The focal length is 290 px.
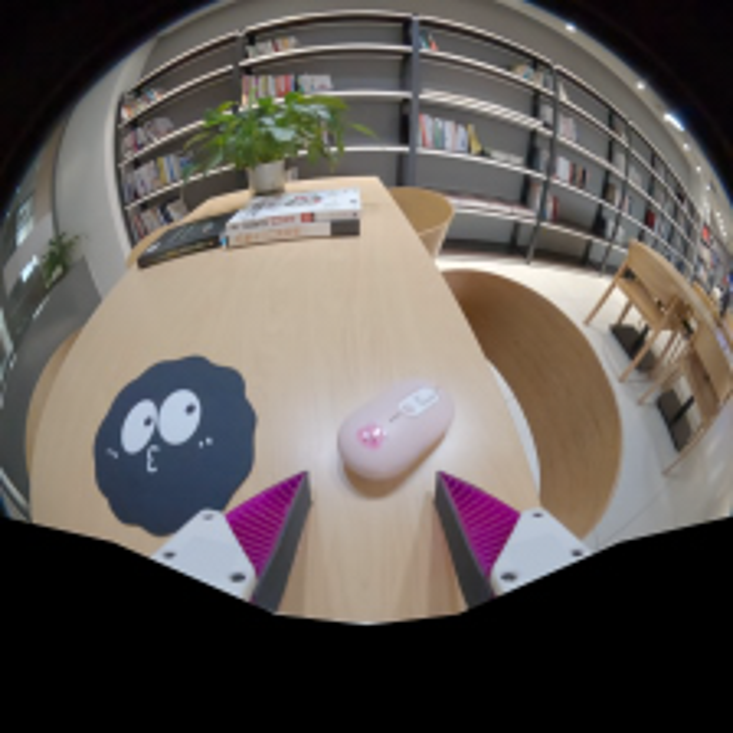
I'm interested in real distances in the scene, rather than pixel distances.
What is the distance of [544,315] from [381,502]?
382 millimetres

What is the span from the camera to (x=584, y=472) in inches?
10.27

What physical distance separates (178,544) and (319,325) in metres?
0.275

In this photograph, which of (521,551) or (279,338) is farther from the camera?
(279,338)

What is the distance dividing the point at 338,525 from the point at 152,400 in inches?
9.14

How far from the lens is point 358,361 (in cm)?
28.4

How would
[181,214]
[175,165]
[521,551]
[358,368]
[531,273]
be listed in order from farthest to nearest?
[531,273], [181,214], [175,165], [358,368], [521,551]

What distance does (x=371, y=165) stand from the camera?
1710mm

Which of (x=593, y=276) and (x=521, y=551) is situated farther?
(x=593, y=276)

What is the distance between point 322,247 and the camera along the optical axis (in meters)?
0.466

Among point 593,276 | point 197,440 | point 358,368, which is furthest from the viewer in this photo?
point 593,276

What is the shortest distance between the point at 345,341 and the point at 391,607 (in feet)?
0.825

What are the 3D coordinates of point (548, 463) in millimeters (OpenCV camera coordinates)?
(273, 147, 350)

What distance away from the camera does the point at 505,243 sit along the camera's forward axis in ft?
7.464

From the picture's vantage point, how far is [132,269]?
19.24 inches

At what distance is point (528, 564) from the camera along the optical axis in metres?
0.062

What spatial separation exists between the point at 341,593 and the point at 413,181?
2008 mm

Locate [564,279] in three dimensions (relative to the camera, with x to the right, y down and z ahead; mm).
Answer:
(1760, -766, 2018)

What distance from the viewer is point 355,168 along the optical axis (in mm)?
1719

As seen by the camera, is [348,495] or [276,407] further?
[276,407]

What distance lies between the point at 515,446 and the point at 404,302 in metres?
0.217

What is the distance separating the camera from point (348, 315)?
333 millimetres

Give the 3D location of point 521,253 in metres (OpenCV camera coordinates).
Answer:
(1.402, -1.015, 2.178)
